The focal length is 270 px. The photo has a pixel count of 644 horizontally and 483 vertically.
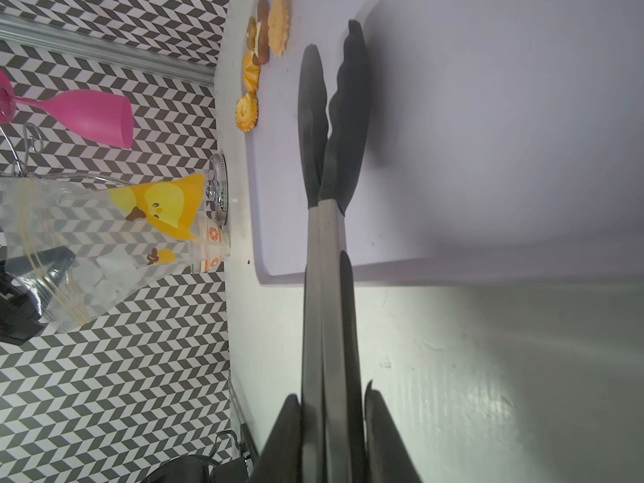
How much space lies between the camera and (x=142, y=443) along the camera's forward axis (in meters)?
0.64

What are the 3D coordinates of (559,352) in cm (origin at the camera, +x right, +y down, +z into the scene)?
(6.6, 2.9, 7.7)

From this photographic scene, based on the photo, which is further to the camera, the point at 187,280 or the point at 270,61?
the point at 187,280

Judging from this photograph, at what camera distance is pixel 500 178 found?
89 millimetres

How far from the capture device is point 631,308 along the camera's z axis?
66mm

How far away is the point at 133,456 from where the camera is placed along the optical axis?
63.4 cm

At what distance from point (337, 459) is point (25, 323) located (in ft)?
1.40

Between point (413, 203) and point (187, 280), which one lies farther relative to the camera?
point (187, 280)

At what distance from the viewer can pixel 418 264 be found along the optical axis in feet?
0.39

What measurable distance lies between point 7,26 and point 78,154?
0.738 ft

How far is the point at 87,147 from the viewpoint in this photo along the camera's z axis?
588 mm

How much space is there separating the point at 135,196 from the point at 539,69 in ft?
1.32

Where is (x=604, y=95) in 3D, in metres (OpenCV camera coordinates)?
(0.068, -0.033, 0.069)

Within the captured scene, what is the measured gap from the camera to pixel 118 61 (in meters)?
0.60

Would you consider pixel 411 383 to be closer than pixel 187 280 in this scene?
Yes

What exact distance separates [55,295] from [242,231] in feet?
0.76

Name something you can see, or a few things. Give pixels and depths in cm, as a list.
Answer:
- resealable bag [100,234]: 31.2 cm

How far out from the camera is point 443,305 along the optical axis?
108mm
